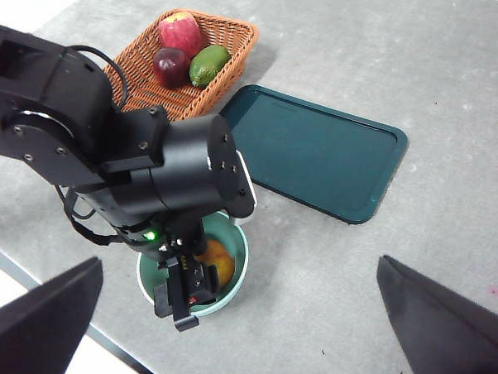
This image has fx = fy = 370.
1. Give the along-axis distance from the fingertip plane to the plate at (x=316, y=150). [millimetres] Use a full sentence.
To be level with the plate at (x=316, y=150), the gripper must still advance 394mm.
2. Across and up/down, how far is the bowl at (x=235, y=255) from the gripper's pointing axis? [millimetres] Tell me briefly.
It's 5mm left and 157mm down in the gripper's frame.
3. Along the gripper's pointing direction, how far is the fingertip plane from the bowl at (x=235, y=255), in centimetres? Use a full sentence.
Counting only the direction the gripper points, the bowl at (x=235, y=255) is ahead of the jaw tips by 25.0cm.
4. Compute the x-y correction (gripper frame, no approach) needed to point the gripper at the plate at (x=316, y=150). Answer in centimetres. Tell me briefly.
It's 10.6cm right and 7.9cm down in the gripper's frame.
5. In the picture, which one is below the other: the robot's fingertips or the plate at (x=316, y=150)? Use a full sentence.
The robot's fingertips appear below the plate at (x=316, y=150) in the picture.
